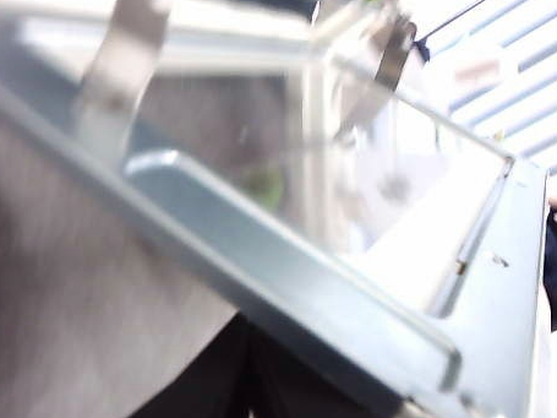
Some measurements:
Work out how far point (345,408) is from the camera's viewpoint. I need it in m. Approx. 0.086 meters.
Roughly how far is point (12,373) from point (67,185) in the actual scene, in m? Approx. 0.075 meters.
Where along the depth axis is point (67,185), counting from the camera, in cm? Approx. 21.0 centimeters.
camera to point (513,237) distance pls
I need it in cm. Approx. 19.4 centimeters.
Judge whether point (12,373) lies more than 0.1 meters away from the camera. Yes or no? Yes.
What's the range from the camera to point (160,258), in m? Approx. 0.233 meters.
